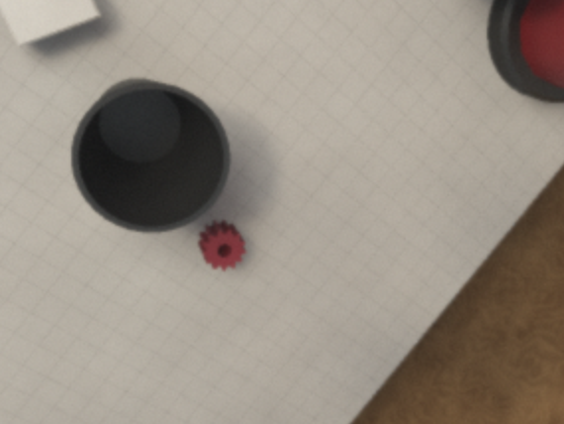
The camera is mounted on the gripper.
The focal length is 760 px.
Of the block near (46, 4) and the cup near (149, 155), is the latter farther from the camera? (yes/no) Yes.
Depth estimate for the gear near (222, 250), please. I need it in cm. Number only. 44.4
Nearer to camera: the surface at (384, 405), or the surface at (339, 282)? surface at (339, 282)
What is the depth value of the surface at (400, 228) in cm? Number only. 47.7
